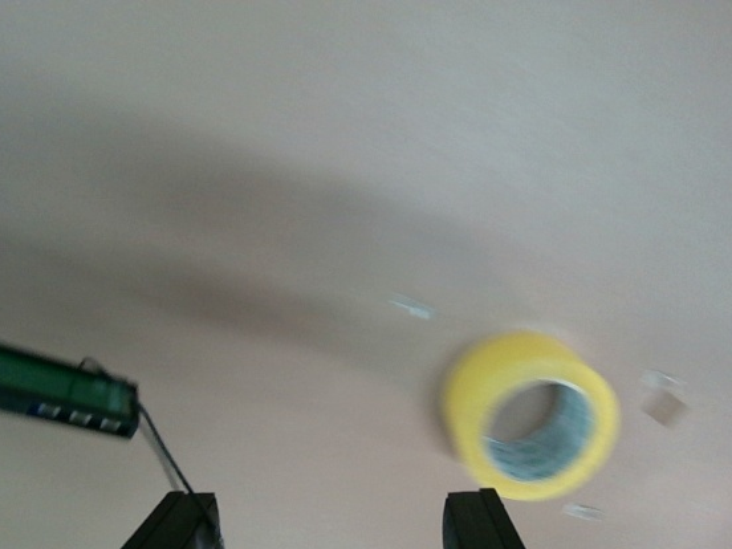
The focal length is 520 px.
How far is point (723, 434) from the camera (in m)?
0.41
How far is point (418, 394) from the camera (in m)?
0.38
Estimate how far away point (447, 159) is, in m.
0.32
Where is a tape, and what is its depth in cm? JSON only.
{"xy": [556, 458], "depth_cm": 38.4}
